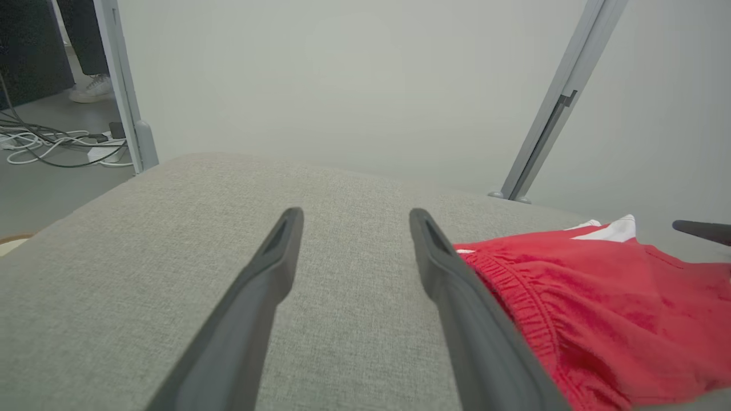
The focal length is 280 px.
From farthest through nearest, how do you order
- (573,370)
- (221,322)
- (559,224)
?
(559,224) → (573,370) → (221,322)

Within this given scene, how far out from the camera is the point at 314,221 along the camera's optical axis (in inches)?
11.18

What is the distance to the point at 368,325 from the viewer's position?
19.2cm

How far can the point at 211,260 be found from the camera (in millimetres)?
225

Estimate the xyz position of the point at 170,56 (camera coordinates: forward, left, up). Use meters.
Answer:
(0.639, 0.454, 0.332)

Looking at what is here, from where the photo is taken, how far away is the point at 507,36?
1.720 ft

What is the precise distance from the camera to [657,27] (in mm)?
478

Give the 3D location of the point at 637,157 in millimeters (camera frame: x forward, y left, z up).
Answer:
(599, -609, 90)

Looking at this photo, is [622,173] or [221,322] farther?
[622,173]

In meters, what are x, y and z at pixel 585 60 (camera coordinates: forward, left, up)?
(0.527, -0.431, 0.269)

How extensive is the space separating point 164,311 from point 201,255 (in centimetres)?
5.3

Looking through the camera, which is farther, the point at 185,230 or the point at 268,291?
the point at 185,230

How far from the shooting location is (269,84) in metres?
0.640

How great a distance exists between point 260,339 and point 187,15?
30.13 inches

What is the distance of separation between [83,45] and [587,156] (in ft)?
6.756

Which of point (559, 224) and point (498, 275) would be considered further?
point (559, 224)

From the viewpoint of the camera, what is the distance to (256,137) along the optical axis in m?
0.715

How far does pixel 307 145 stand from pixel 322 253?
505mm

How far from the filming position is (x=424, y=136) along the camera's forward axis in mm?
647

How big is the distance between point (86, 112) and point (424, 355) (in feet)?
6.224

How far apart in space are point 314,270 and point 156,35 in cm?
72.7

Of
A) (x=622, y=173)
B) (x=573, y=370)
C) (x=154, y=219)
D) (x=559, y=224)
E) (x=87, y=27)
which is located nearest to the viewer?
(x=573, y=370)

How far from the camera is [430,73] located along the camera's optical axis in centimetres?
57.7
